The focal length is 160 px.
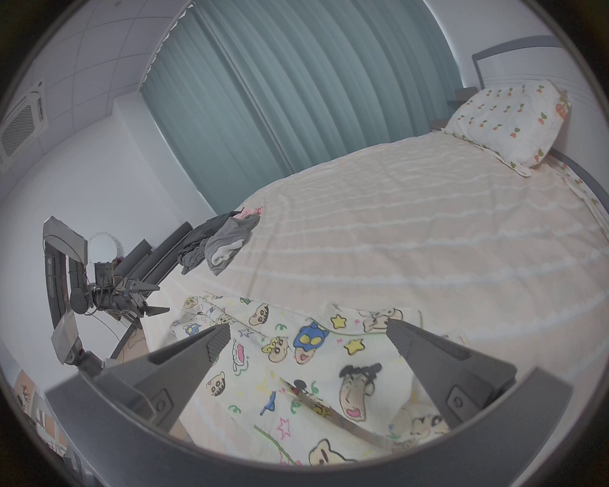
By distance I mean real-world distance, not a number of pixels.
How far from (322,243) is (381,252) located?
14.5cm

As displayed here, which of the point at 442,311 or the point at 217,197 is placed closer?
the point at 442,311

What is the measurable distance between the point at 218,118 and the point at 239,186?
0.88m

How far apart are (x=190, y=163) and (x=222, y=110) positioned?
3.345 feet

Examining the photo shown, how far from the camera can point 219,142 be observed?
1.64m

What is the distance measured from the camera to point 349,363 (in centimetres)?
14.8

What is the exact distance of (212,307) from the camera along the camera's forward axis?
335 millimetres

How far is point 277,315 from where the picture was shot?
26.7 centimetres

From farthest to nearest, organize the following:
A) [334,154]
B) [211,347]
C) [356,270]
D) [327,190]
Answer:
[334,154] → [327,190] → [356,270] → [211,347]

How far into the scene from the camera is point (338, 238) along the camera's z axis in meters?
0.37

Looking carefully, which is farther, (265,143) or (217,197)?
(217,197)

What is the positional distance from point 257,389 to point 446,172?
0.67 meters

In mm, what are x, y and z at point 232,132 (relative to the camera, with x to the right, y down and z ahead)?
(-778, -1220, 1489)

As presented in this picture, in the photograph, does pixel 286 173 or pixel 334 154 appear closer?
pixel 334 154

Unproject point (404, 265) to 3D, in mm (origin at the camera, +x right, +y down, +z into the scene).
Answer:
(159, 34, 237)

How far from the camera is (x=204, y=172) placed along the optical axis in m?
2.00

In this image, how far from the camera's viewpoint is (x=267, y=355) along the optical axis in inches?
7.64

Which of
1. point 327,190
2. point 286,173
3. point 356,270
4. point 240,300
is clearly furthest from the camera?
point 286,173

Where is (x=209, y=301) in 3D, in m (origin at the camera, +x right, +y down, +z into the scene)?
(-0.255, 0.154, 0.393)

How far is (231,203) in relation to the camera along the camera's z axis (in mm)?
2248

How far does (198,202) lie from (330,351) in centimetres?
279.1

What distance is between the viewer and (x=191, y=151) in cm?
180.8

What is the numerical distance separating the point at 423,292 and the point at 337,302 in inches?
5.05
